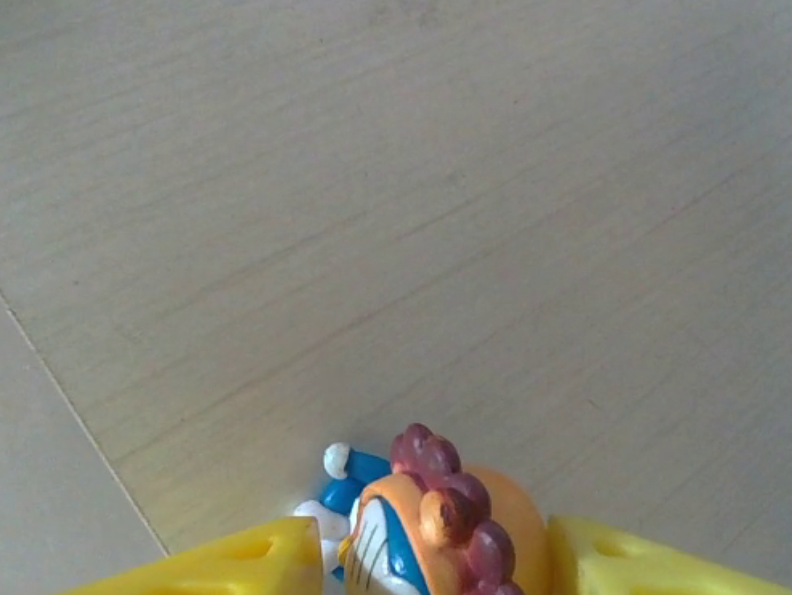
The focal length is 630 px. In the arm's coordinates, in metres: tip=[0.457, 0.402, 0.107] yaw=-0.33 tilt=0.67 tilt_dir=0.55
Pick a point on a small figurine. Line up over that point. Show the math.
Small figurine: at (431, 570)
Going straight down, the gripper lands at: (433, 545)
Error right in the picture ≈ -0.008 m
Error up in the picture ≈ 0.002 m
Picture right, in the arm's axes = (cos(yaw), sin(yaw)) = (cos(-0.33), sin(-0.33)) = (0.946, -0.324)
Picture up, in the arm's axes = (-sin(yaw), cos(yaw)) = (0.324, 0.946)
Move = error right × picture right + error up × picture up = -0.008 × (0.946, -0.324) + 0.002 × (0.324, 0.946) = (-0.007, 0.004) m
Goal = tip + move = (0.457, 0.402) + (-0.007, 0.004) = (0.450, 0.406) m
Distance to move = √((-0.007)² + 0.004²) = 0.008 m
Lined up to begin with (within 0.02 m)? 0.008 < 0.02, so yes
